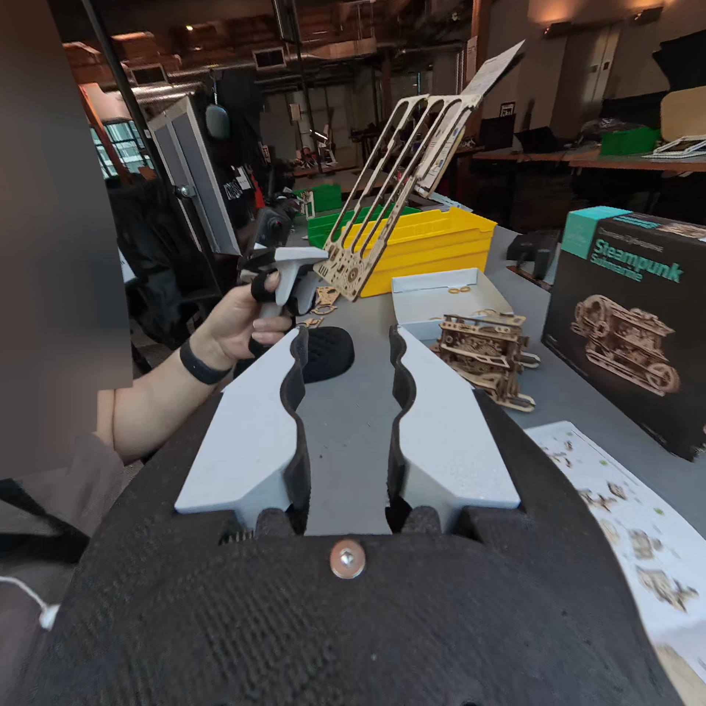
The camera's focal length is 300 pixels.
Question: In this image, is the assembled wooden model at (485, 351) over 70cm away from the camera? Yes or no?
Answer: No

Question: Give me the depth of the dark kit box at (626, 324). Report lengths in centimetres.
Answer: 28.0cm

Question: What's the extra depth of the white tray at (431, 290) beyond the counter at (343, 439)? Report lengths in centimetres.
Answer: 26.6cm

Question: Please report how much more distance separates the camera from the yellow bin at (431, 244) than from the spot at pixel (601, 348). Report lengths in centimetres.
Answer: 25.3cm

Question: How far would I have to move to get from the counter at (343, 439) to the dark kit box at (626, 324) in a straight line? Report lengths in centimetres.
Answer: 30.2cm

Question: Using depth, how far is the white tray at (431, 290) from the yellow bin at (431, 244)? Report lengths in centimetres.
Answer: 8.8cm

Question: Could you estimate how far the spot at pixel (342, 306) is from the camera? Report lengths in centimetres.
Answer: 60.9cm

